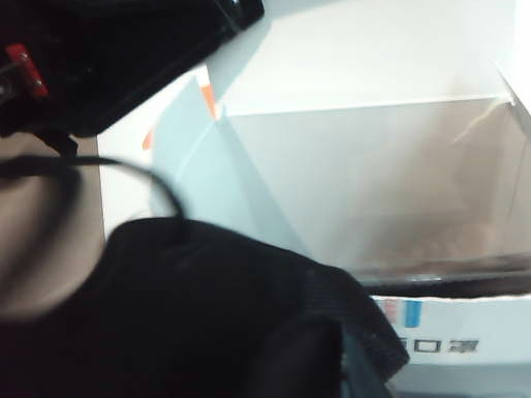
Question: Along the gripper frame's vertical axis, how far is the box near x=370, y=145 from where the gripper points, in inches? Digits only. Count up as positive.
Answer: -1.2

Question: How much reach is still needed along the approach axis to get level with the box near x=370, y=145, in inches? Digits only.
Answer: 4.8

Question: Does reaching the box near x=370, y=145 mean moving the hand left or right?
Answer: right

